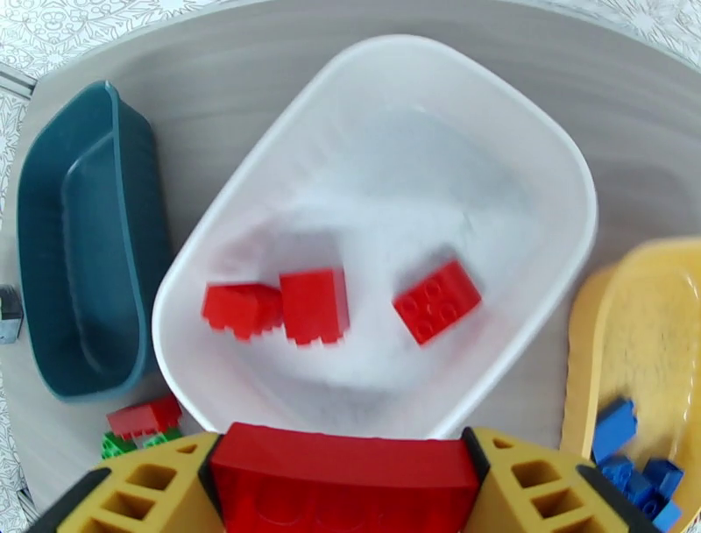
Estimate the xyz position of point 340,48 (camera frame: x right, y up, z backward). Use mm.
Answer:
(-6, 163, -236)

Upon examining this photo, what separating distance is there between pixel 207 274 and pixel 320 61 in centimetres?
17.1

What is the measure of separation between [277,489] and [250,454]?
0.035 ft

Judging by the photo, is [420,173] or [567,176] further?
[420,173]

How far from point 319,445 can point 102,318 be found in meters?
0.28

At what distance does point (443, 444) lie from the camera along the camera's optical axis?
7.9cm

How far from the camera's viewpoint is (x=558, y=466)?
0.06 meters

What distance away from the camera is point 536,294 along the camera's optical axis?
157 millimetres

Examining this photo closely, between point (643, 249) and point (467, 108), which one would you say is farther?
point (467, 108)

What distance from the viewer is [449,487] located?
64 millimetres

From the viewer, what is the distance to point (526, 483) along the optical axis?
69mm

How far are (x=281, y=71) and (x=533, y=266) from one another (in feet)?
0.72

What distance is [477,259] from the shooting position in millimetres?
208

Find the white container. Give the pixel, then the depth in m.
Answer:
(534, 132), 0.162 m

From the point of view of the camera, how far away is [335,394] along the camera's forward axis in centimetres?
23.0

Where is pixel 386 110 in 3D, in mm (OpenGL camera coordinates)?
(24, 102, -219)

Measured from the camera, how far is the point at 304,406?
0.23 meters

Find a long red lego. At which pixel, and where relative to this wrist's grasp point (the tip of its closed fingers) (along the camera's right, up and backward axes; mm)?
[342,464], offset (-4, 7, 18)

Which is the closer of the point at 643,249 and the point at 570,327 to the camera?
the point at 643,249
